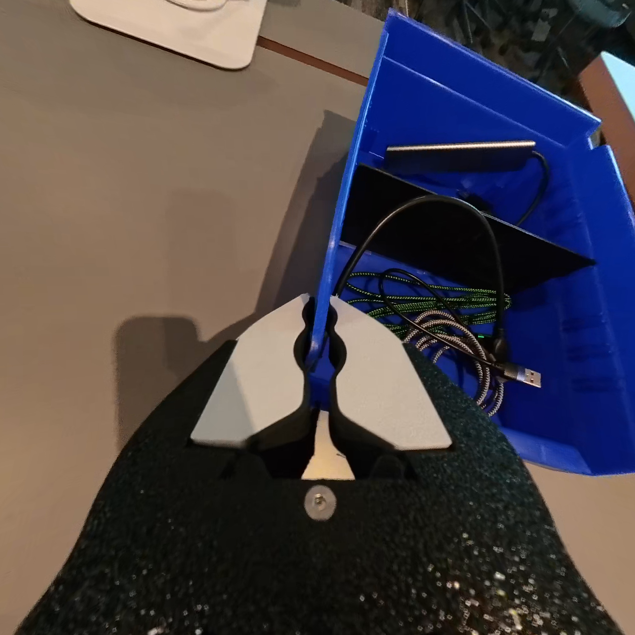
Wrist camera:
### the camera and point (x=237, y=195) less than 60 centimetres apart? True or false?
True

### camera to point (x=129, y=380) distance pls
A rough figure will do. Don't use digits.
Seventeen centimetres

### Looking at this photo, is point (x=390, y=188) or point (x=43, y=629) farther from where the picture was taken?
Point (x=390, y=188)

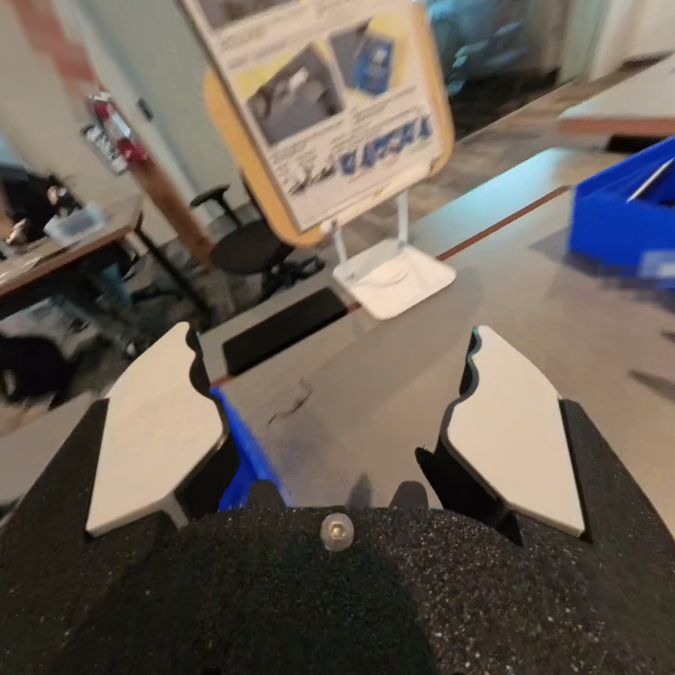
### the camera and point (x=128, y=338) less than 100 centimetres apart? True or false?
False

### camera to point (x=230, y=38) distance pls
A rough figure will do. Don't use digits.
Thirty-two centimetres

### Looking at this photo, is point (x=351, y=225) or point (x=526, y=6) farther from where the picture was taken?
Point (x=526, y=6)

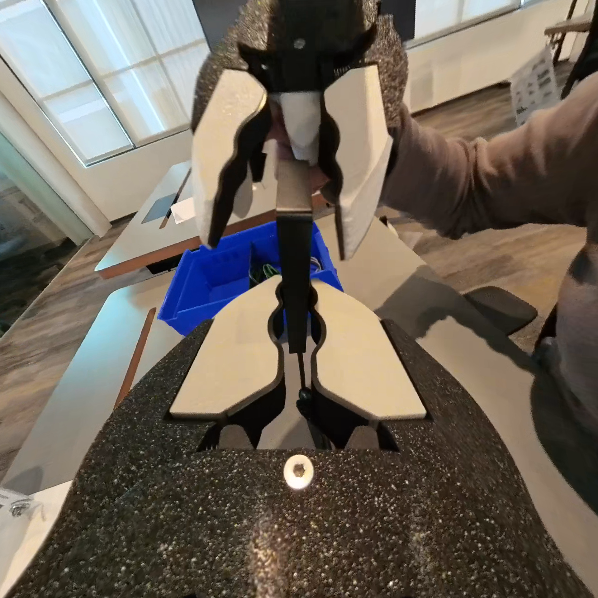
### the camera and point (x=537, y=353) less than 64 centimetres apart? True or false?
True

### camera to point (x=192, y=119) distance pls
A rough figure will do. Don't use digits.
Twelve centimetres

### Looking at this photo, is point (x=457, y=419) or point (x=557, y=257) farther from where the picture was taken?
Point (x=557, y=257)

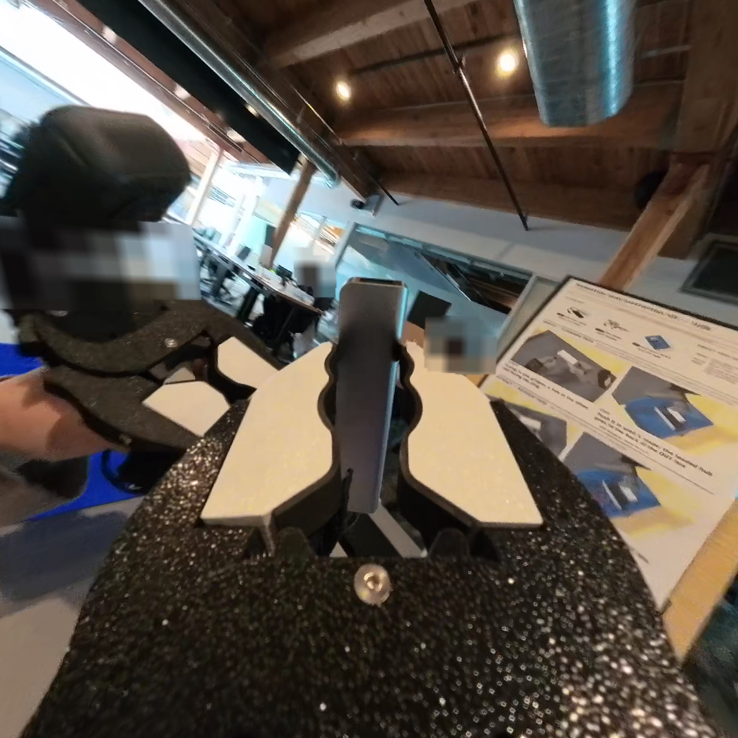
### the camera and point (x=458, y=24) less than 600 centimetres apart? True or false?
True

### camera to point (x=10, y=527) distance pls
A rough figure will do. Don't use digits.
Thirty centimetres

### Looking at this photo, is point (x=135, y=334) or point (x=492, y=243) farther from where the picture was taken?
Point (x=492, y=243)

